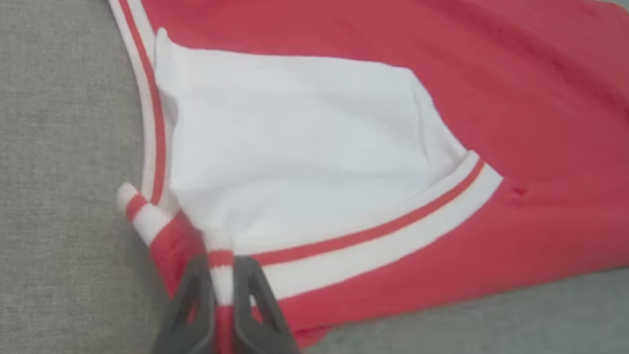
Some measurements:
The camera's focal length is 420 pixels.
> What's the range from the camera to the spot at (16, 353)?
About 0.101 metres.
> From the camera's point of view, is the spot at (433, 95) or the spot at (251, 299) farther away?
The spot at (433, 95).
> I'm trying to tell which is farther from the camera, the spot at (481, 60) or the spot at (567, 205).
The spot at (481, 60).
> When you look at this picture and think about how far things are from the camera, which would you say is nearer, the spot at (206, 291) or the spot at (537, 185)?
The spot at (206, 291).
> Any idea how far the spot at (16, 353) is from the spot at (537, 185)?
About 0.223 metres.
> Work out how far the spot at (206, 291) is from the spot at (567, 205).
About 0.185 metres.
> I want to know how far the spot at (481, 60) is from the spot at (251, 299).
About 0.227 metres.
